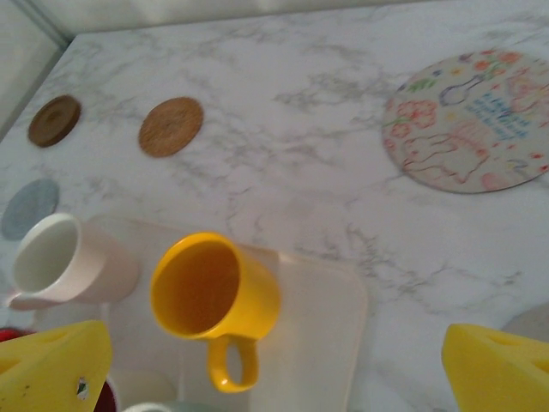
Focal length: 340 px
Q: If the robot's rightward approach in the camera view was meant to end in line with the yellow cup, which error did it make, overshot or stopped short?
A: Overshot
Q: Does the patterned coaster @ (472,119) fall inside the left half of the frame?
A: No
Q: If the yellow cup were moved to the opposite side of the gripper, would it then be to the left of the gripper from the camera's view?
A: No
